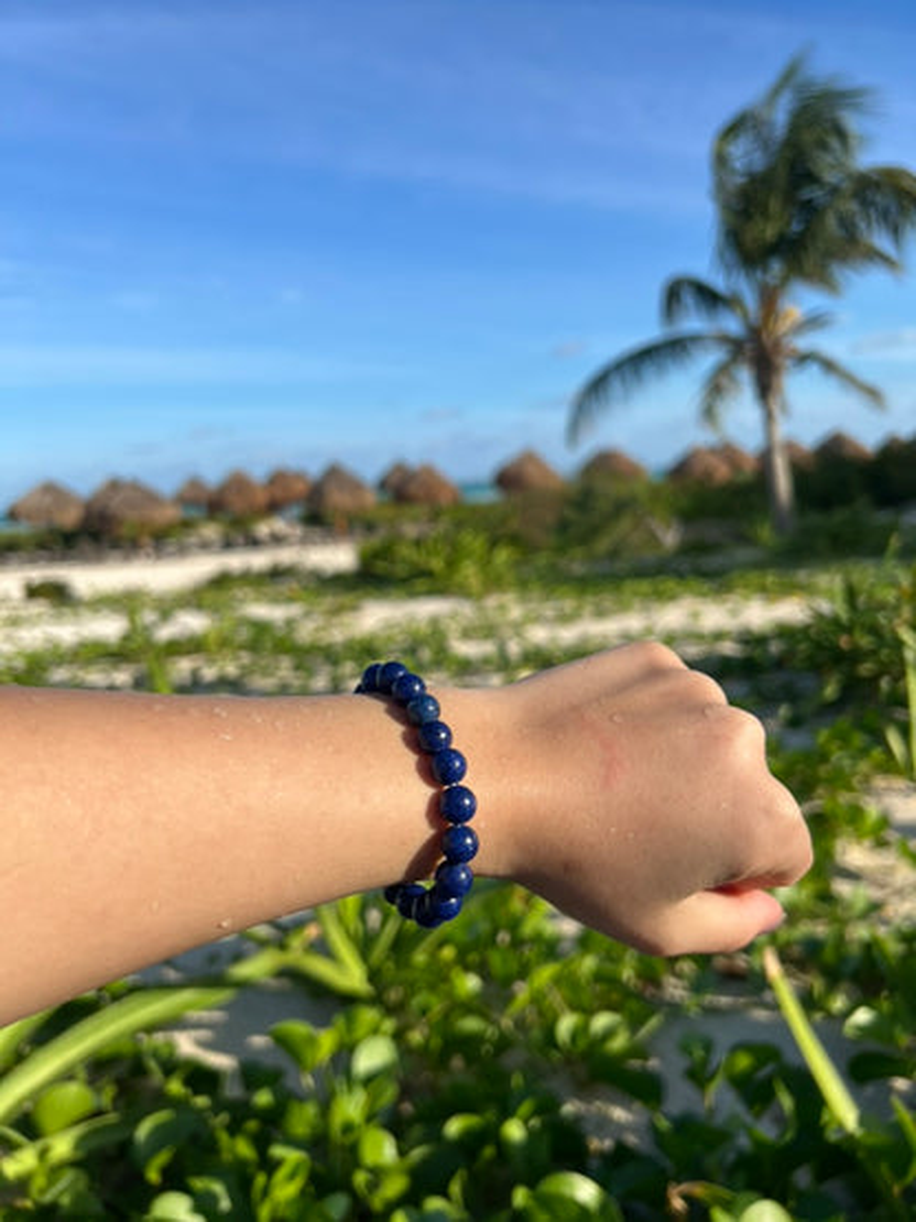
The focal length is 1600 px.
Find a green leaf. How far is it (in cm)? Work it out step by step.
Position in the image: (811, 1049)
Endpoints: (765, 947), (855, 1132)
Apparent size = √((855 - 765)² + (1132 - 947)²) = 206 px
Actual size ≈ 12.0 cm
Depth = focal length · actual size / apparent size = 1600 · 12.0 / 206 = 93.2 cm
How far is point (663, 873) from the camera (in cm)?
74.1
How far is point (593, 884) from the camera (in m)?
0.75
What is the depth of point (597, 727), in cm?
74.9
